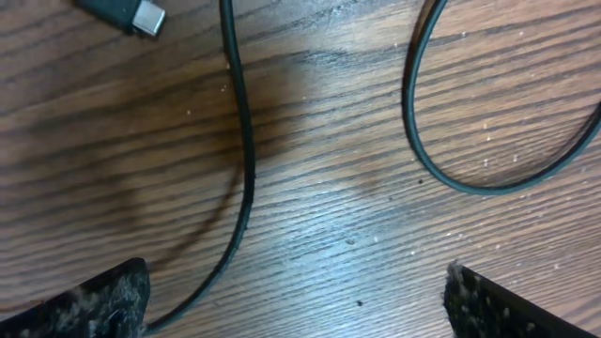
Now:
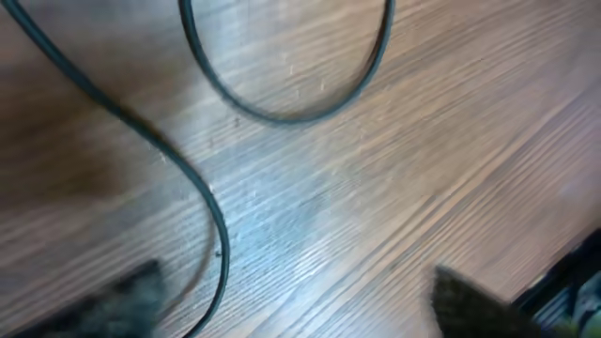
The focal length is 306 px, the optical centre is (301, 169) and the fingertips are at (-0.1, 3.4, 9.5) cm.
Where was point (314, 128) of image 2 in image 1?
[493, 197]
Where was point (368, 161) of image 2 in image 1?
[540, 240]
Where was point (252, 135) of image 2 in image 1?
[431, 193]
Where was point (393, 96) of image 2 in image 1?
[591, 177]
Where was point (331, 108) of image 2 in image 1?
[519, 180]
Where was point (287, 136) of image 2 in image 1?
[465, 199]
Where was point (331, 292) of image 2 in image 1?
out of view
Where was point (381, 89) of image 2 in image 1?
[579, 169]
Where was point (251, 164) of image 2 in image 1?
[420, 221]
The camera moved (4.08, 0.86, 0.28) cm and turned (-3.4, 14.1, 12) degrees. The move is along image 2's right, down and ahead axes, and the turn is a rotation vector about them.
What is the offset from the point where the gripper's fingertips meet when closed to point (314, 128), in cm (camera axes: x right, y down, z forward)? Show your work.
In image 1: (493, 197)
Lens distortion: small
Corrected for the turn = (493, 197) rotated by (3.4, -14.1, -12) degrees = (400, 148)
Parallax in x = 400 - 314 = 86 px
Pixels from centre = 400 - 301 = 99 px
Depth = (focal length * move right - pixels from centre * move ahead) / parallax = (306 * 4.08 - 99 * 0.28) / 86 = (1248.48 - 27.72) / 86 = 1220.76 / 86 = 14.2 cm
Right of the camera = (x - centre x) * depth / focal length = (314 - 301) * 14.2 / 306 = 0.6 cm
Down from the camera = (y - centre y) * depth / focal length = (128 - 169) * 14.2 / 306 = -1.9 cm
From the fingertips = (right, down, depth) - fingertips = (0.6, -1.9, 14.2) - (-0.1, 3.4, 9.5) = (0.7, -5.3, 4.7) cm
Would closing now pinch that exact spot? no
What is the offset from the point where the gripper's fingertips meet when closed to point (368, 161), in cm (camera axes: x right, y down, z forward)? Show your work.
In image 1: (540, 240)
Lens distortion: small
Corrected for the turn = (540, 240) rotated by (3.4, -14.1, -12) degrees = (442, 176)
Parallax in x = 442 - 368 = 74 px
Pixels from centre = 442 - 301 = 141 px
Depth = (focal length * move right - pixels from centre * move ahead) / parallax = (306 * 4.08 - 141 * 0.28) / 74 = (1248.48 - 39.48) / 74 = 1209 / 74 = 16.3 cm
Right of the camera = (x - centre x) * depth / focal length = (368 - 301) * 16.3 / 306 = 3.6 cm
Down from the camera = (y - centre y) * depth / focal length = (161 - 169) * 16.3 / 306 = -0.4 cm
From the fingertips = (right, down, depth) - fingertips = (3.6, -0.4, 16.3) - (-0.1, 3.4, 9.5) = (3.7, -3.8, 6.8) cm
Would closing now pinch that exact spot? no
